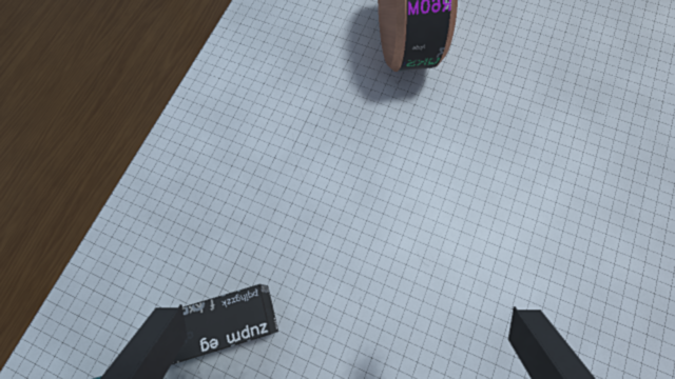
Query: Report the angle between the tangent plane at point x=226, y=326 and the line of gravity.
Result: around 90 degrees
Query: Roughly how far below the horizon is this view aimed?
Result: around 73 degrees
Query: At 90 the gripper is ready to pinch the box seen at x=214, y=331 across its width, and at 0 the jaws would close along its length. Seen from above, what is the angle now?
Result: around 17 degrees
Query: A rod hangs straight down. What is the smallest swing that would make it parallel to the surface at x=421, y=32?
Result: around 24 degrees
